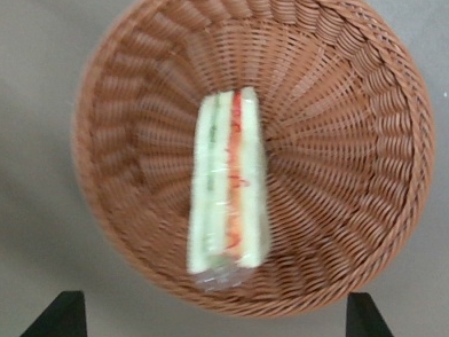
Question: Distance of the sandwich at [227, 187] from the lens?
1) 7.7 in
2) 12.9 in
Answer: 2

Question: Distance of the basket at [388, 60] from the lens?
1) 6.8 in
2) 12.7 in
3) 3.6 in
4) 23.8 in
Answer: 2

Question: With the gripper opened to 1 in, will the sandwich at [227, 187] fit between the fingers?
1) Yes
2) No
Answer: 2

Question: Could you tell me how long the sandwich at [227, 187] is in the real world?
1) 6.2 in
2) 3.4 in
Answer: 1

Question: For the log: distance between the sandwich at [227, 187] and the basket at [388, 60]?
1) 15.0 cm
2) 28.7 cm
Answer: 1

